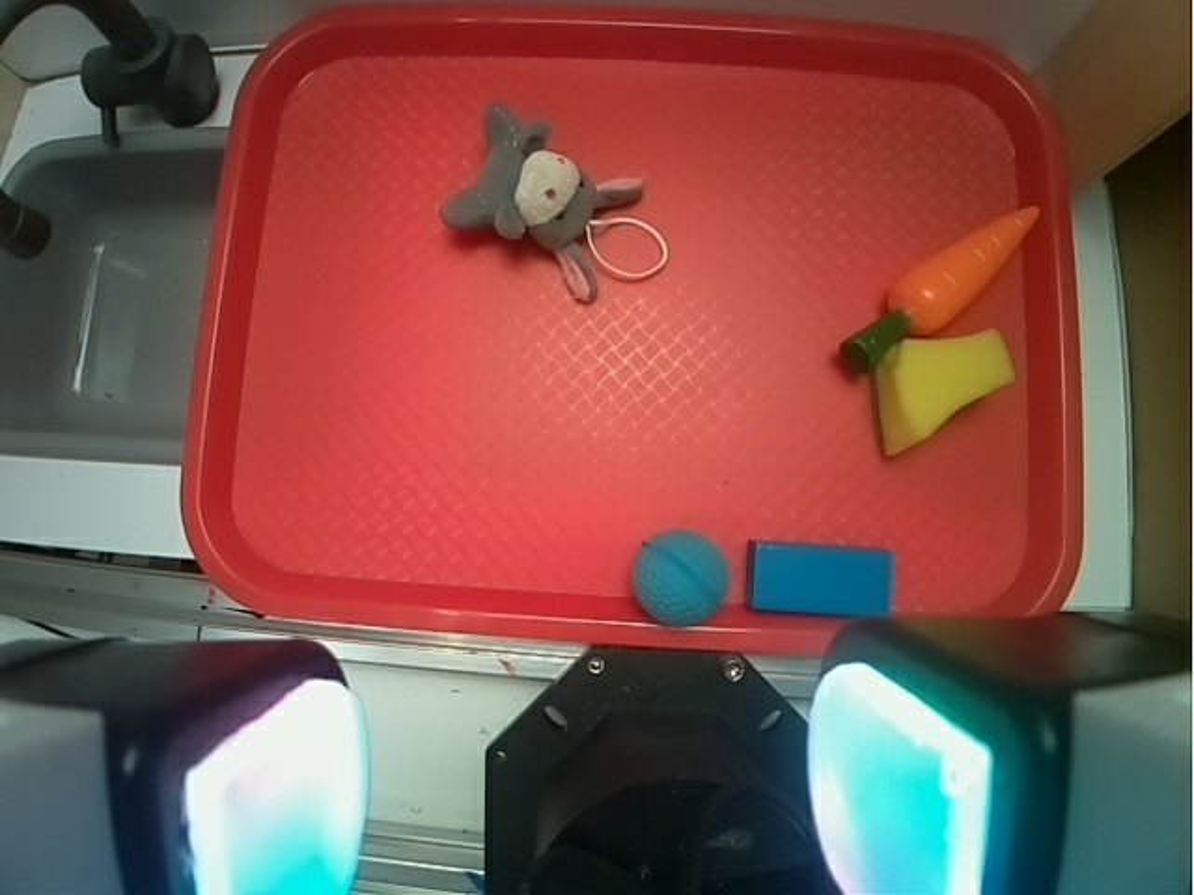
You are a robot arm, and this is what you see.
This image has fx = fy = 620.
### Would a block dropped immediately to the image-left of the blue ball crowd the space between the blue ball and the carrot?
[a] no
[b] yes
a

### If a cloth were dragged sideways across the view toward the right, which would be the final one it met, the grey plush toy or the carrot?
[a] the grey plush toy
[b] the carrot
b

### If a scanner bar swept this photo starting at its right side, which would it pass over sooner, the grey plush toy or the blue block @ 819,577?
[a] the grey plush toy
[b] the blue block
b

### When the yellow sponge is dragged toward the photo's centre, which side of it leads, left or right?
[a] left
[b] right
a

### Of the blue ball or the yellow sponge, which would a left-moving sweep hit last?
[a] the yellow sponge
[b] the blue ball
b

